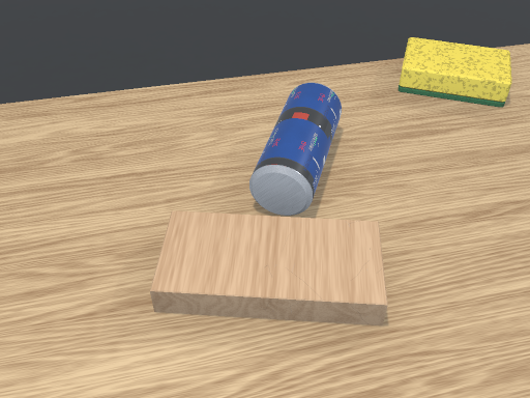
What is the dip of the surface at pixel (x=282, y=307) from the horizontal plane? Approx. 90°
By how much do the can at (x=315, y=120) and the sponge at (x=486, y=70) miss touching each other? Approx. 4.1 in
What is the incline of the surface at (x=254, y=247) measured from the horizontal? Approx. 0°
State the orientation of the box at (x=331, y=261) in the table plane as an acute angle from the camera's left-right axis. Approx. 4°
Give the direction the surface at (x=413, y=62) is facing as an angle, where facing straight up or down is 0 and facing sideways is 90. Approx. 1°
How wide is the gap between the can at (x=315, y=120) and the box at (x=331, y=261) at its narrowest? Approx. 0.7 in
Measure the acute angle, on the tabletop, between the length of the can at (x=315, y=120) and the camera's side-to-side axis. Approx. 74°
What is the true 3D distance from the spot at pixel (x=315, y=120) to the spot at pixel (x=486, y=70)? Approx. 8.7 in
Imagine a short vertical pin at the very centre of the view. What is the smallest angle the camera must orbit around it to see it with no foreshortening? Approx. 43°
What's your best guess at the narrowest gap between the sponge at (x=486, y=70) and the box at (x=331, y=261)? Approx. 9.0 in
